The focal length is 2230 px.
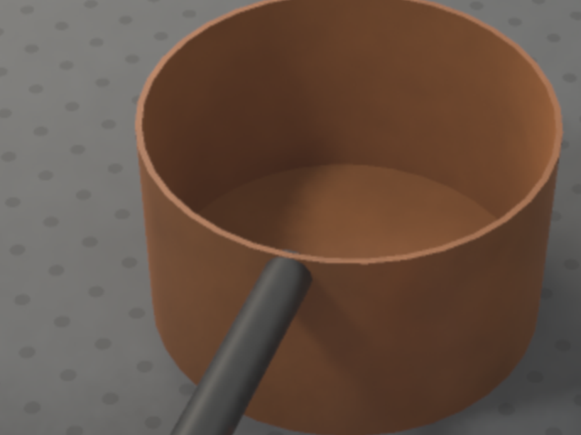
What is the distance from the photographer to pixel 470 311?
1.012 m

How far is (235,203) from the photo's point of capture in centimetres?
116.3

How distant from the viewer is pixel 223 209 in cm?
115.9

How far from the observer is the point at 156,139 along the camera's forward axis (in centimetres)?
108.3

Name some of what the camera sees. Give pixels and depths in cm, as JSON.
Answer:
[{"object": "pot", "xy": [340, 176], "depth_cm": 117.9}]

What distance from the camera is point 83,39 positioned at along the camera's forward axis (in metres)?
1.273

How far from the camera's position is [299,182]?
1175 mm

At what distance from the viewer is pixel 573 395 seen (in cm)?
106.7
